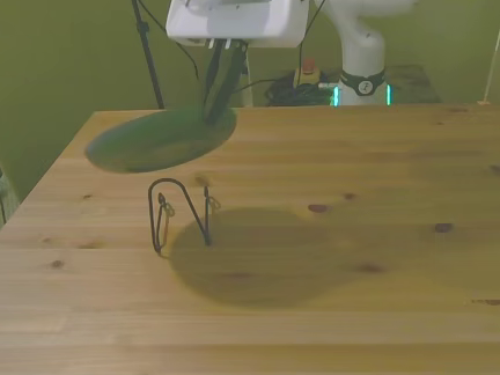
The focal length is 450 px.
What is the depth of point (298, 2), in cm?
46.0
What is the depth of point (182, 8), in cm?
55.6
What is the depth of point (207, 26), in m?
0.52
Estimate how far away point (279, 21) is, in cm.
46.3
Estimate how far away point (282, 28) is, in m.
0.46
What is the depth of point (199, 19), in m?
0.53
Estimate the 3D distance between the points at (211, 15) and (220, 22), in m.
0.02
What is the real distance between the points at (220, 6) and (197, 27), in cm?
4.0
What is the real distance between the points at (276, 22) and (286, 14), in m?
0.01
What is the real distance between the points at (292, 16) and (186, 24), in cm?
15.7
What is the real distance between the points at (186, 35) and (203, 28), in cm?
4.8
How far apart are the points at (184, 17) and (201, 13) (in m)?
0.03
